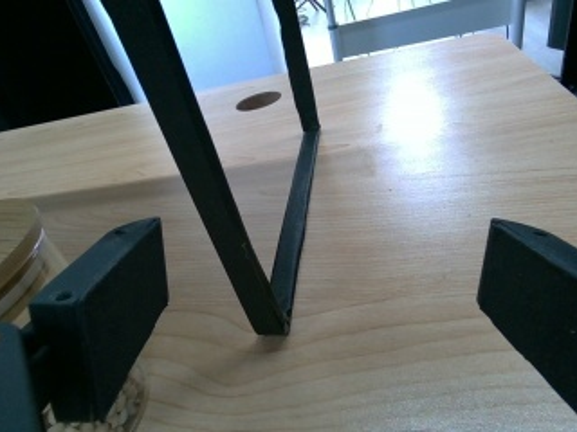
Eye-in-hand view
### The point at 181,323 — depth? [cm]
Close to 18.3 cm.

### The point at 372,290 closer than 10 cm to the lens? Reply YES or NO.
NO

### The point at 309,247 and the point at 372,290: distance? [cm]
The distance is about 4.5 cm.

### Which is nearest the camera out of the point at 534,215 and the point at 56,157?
The point at 534,215 is closer.

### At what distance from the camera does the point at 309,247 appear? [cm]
Roughly 20.5 cm from the viewpoint.

